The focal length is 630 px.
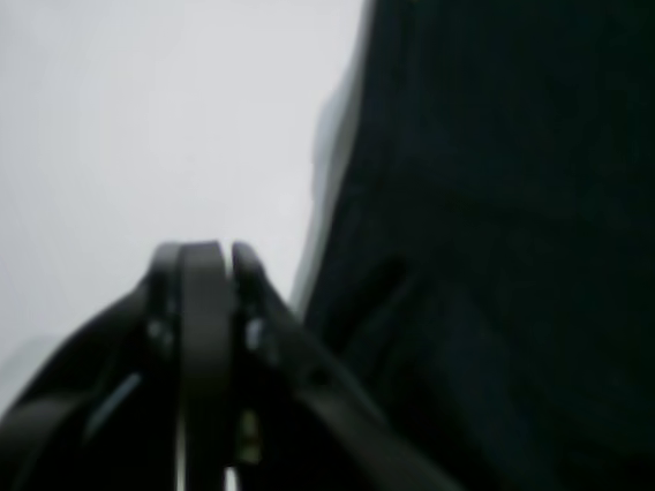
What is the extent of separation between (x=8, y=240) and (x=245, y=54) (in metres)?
0.11

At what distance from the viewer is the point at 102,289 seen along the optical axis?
221mm

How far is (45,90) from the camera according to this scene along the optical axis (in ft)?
0.75

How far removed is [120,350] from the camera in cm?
8.6

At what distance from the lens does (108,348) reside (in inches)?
3.38

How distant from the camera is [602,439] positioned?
233mm

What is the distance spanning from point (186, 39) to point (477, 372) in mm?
160

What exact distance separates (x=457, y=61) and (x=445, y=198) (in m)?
0.05

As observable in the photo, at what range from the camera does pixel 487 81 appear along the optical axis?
0.24 m

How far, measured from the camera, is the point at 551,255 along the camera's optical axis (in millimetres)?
238

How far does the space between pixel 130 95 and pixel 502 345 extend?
0.16 m

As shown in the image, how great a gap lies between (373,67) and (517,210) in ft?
0.24

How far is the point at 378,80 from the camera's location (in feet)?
0.78

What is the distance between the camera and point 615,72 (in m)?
0.25

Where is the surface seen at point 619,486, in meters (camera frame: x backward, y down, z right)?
(-0.231, 0.083, 0.097)

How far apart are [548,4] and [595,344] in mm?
121

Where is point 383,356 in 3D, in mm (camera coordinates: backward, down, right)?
(-227, 39, 19)

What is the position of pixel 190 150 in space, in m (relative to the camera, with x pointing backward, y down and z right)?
(-0.231, -0.035, -0.051)
